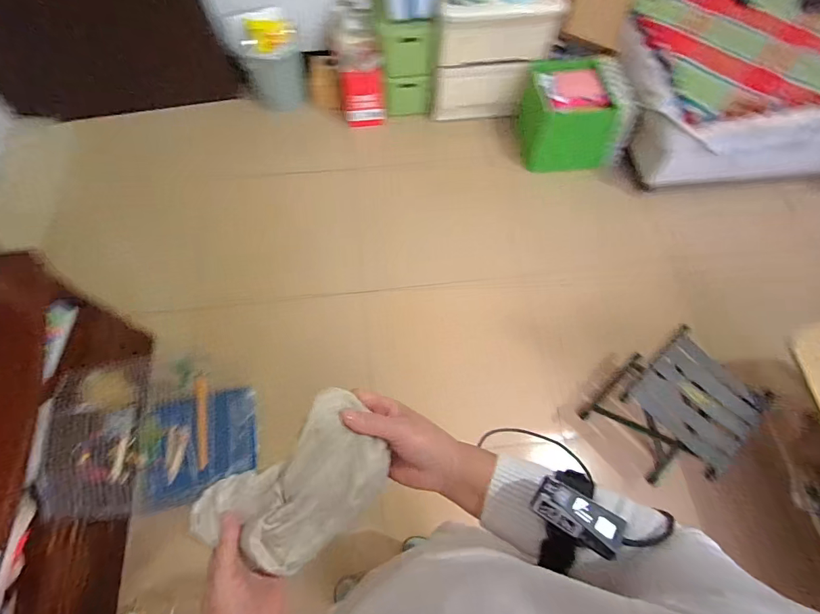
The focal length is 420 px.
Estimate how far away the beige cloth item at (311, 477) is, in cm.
38.6
